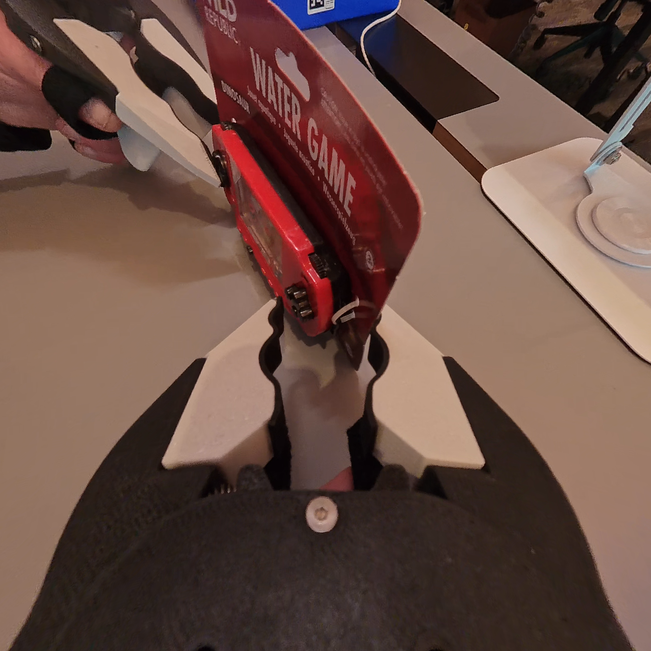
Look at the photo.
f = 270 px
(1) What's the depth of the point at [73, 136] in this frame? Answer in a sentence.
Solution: It's about 0.209 metres away.
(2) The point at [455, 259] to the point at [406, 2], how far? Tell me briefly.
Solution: approx 0.491 metres
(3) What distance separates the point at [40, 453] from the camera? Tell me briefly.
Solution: Roughly 0.174 metres.
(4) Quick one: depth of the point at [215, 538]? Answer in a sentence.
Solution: The depth is 0.046 metres.
